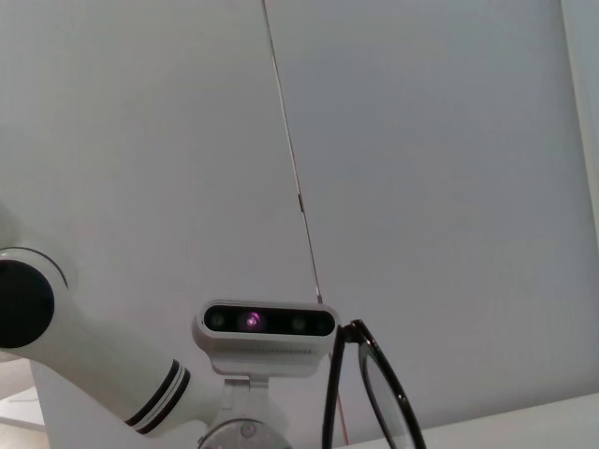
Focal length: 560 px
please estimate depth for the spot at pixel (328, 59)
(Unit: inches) Approximately 29.6 inches.
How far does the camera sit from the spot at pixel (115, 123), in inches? Approximately 30.0 inches.
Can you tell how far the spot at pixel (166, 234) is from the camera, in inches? Approximately 30.5 inches.
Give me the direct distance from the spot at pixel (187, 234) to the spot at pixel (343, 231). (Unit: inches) Approximately 8.4 inches.
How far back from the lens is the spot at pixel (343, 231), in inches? Approximately 30.8 inches.
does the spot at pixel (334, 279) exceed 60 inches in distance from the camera No.
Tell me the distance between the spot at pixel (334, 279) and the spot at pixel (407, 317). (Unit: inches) Approximately 4.6 inches.
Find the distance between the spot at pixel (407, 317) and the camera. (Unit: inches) Approximately 31.3 inches.
